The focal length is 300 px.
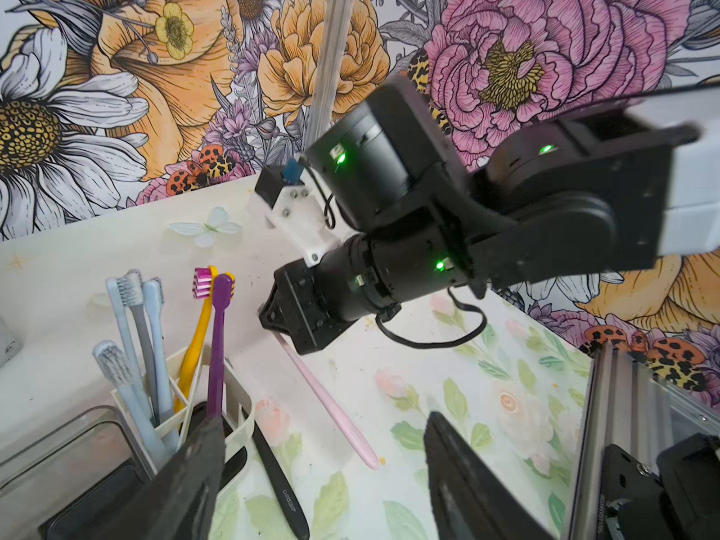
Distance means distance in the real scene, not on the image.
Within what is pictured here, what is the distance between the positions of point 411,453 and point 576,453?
0.224 metres

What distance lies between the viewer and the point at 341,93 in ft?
2.323

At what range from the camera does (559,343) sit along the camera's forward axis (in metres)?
0.555

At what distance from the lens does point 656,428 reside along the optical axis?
48.6 centimetres

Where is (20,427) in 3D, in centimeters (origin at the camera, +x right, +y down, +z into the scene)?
(-31.6, 13.7, 25.1)

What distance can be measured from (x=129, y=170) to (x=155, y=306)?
41.8 cm

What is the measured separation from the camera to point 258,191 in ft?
0.848

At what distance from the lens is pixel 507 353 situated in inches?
19.82

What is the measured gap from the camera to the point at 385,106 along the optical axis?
0.158 m

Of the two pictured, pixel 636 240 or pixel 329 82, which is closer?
pixel 636 240

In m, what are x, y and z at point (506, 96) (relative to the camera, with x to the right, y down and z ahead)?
(0.242, -0.274, 0.532)

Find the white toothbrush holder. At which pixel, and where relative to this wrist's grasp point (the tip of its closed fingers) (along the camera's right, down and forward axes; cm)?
(238,411), offset (-9.4, 6.5, 15.5)

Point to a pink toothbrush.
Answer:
[325, 397]

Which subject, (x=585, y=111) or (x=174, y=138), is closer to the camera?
(x=585, y=111)

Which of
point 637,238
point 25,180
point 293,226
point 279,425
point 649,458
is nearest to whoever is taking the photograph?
point 637,238

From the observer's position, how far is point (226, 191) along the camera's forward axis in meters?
0.597

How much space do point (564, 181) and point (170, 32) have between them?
546mm

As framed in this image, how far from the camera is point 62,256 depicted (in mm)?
382

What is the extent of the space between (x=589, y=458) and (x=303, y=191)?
46.5cm
